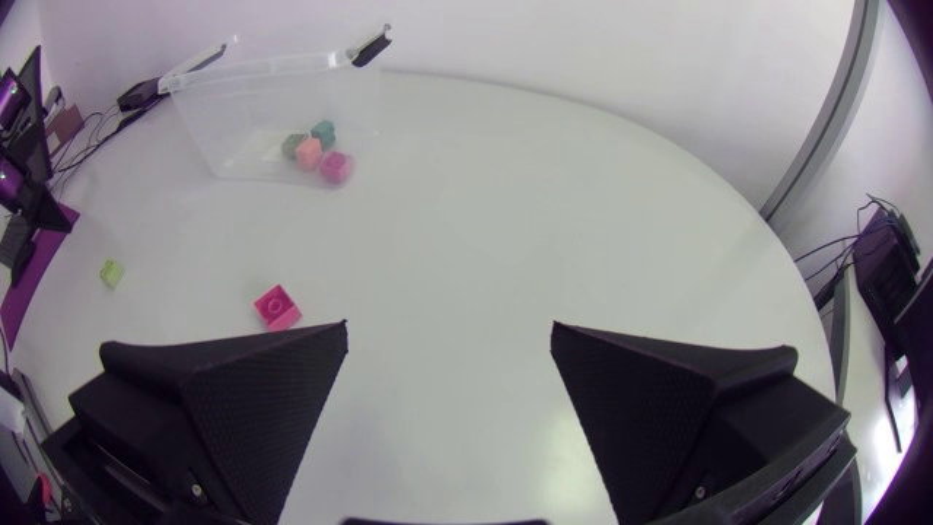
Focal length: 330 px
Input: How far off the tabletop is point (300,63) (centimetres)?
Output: 17.3
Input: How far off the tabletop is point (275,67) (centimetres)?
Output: 17.2
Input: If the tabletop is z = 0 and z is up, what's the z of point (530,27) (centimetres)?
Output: 13.6
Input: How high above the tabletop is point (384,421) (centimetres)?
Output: 0.0
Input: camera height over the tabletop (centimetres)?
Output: 26.2
